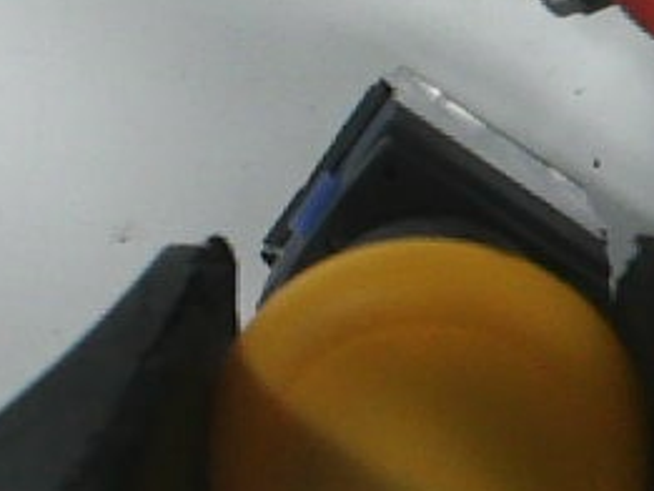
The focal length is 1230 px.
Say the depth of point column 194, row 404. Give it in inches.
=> Approximately 4.4in
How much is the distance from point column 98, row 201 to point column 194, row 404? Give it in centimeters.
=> Approximately 10.2cm
